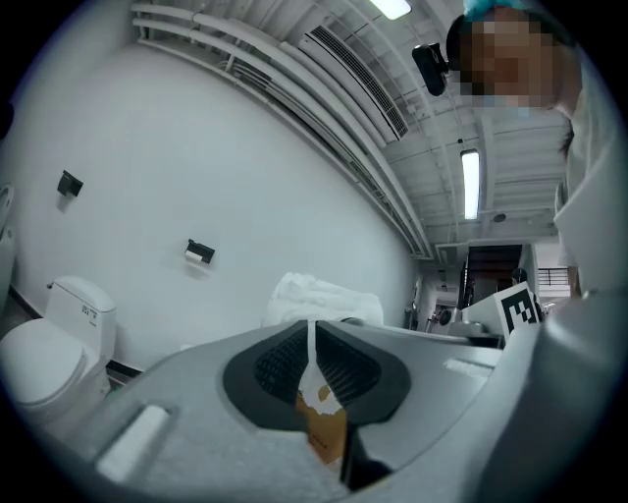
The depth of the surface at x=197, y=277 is 34 in.
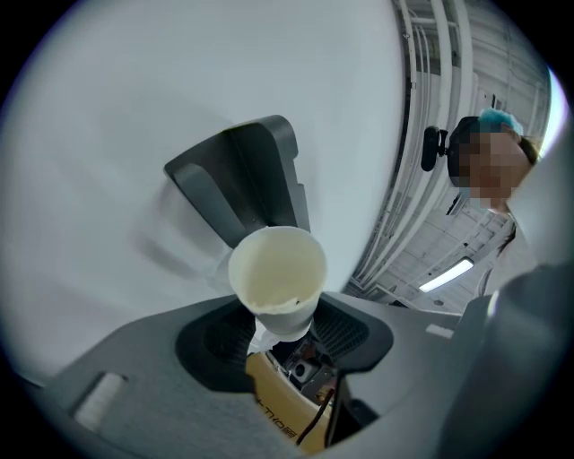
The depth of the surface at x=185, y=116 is 4 in.
